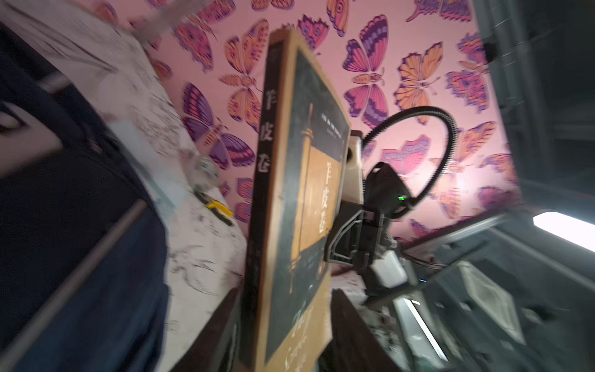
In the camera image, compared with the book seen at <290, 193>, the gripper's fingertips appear lower.
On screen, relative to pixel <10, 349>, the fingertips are higher.
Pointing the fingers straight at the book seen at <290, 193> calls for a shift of 3 millimetres to the right and 41 millimetres up.
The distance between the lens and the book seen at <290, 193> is 94 millimetres.
